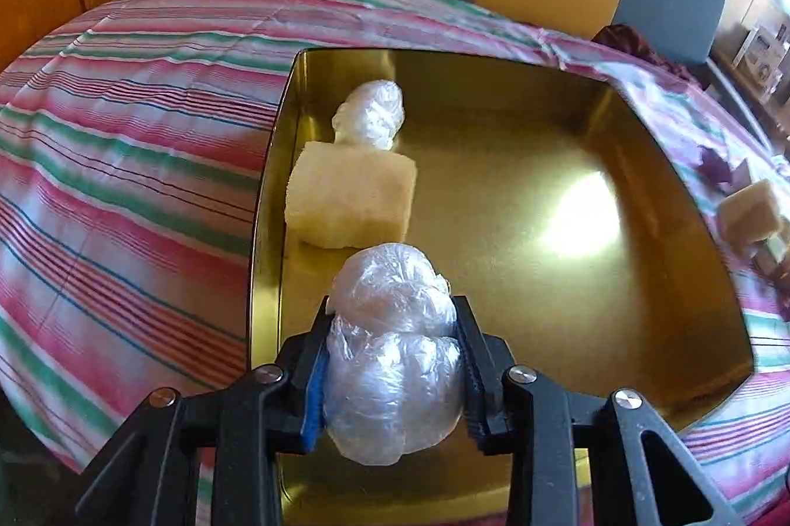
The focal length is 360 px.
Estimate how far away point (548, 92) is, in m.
0.276
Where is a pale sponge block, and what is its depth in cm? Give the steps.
Location: (353, 200)
Opposite edges: (287, 189), (411, 206)
Apparent size = √((411 − 287)² + (206 − 189)²) = 125 px
Real size ≈ 6.2 cm
Depth = focal length × real size ÷ apparent size = 360 × 6.2 ÷ 125 = 17.9 cm
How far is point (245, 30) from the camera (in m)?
0.341
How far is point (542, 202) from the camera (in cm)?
23.7
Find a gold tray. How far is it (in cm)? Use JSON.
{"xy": [690, 223], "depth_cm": 19.0}
